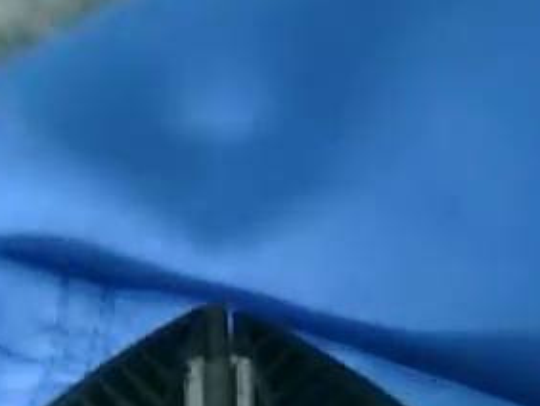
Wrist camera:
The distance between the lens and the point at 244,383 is 12 centimeters.
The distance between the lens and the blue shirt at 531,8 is 13 centimeters.
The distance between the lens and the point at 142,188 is 14 centimeters.
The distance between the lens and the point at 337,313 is 16 centimeters.
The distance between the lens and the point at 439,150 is 14 centimeters.
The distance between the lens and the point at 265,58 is 13 centimeters.
